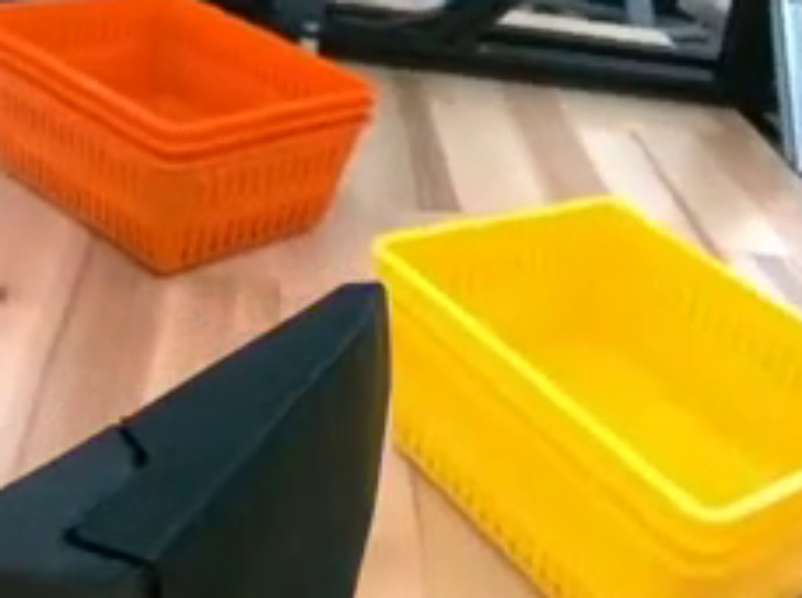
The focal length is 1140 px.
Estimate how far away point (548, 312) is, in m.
0.411
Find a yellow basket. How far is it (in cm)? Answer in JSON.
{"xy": [730, 431], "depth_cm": 39.9}
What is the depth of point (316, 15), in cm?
74.6
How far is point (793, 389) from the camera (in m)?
0.381
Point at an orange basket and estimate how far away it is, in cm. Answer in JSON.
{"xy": [187, 211], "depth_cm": 44.6}
